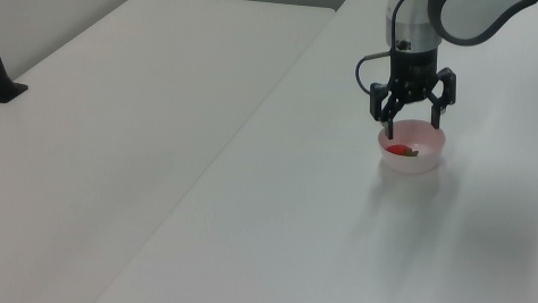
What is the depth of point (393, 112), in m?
1.134
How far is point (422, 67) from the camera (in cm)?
106.9
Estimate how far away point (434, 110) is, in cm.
117.2
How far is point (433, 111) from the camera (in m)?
1.178
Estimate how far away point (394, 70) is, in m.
1.094
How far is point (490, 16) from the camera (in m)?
0.894
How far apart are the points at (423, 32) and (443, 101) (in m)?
0.167
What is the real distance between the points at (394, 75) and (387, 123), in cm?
8.9
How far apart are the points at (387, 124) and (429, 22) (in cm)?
20.0
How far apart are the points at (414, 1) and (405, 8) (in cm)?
1.8
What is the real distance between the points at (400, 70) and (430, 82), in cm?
6.9
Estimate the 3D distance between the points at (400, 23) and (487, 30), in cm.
15.8
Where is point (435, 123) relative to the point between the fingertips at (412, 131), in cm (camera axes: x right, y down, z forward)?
3.8, -1.3, -0.3
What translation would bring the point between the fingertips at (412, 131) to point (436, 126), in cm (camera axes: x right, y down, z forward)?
4.0, -0.8, -0.3
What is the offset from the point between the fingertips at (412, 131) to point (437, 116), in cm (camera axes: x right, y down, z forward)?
4.0, -2.4, -1.7
